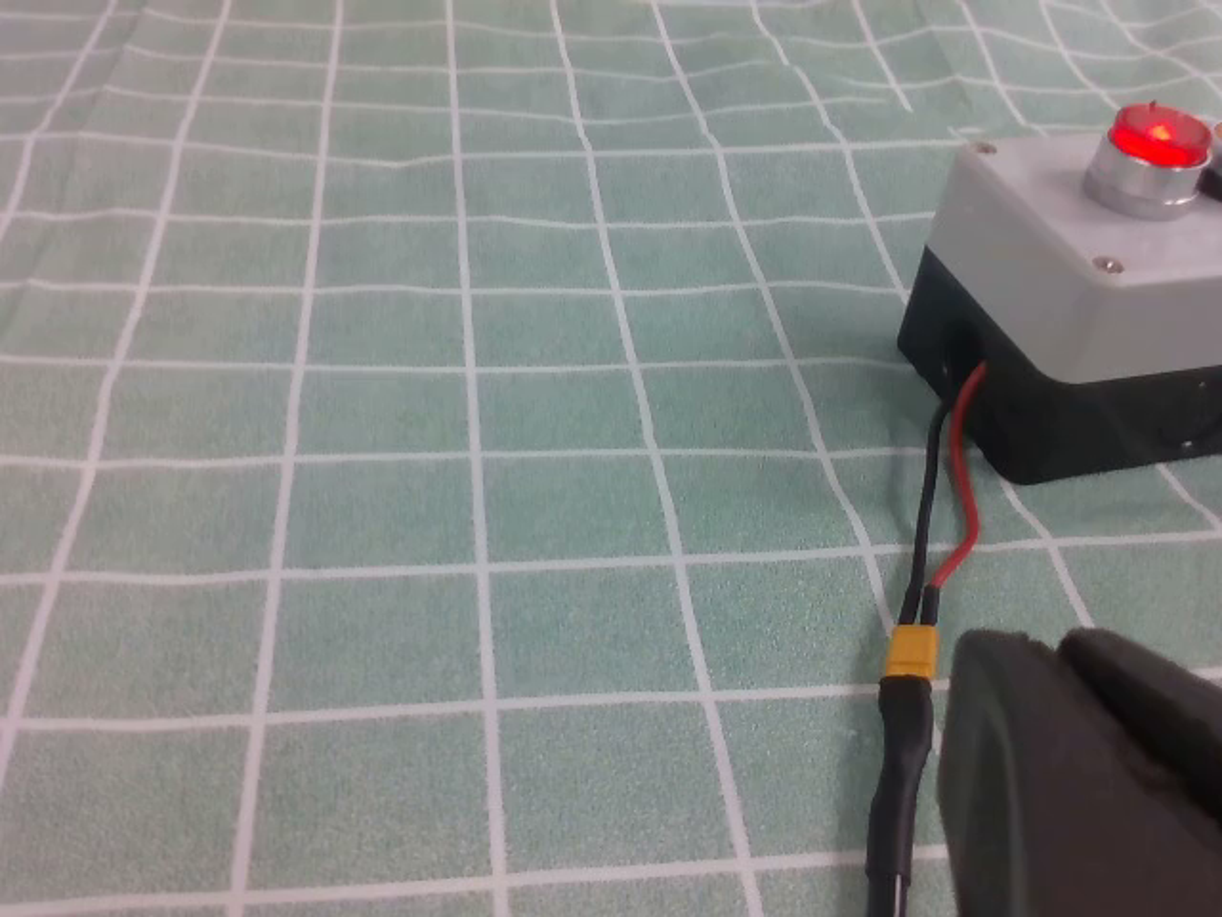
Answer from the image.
The true width of the yellow connector is 1 centimetre.
Between the lit button at pixel [1159, 140] and the yellow connector at pixel [911, 654], the distance is 14 centimetres.
From the viewpoint of this photo, the lit button is 29 centimetres away.
